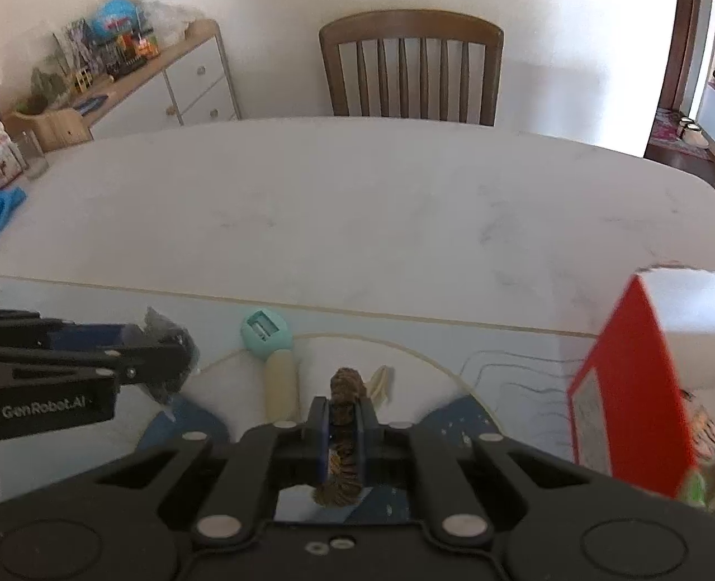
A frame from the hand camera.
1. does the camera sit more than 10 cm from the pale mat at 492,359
Yes.
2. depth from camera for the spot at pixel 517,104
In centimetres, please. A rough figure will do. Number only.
104
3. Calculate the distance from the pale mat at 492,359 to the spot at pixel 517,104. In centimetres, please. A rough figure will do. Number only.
104
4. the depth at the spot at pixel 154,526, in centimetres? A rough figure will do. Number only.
5
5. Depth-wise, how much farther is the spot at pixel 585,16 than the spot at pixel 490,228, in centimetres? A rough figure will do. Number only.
45
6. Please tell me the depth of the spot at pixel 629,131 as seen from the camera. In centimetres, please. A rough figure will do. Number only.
100
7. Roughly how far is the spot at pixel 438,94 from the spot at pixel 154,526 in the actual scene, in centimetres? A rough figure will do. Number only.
113
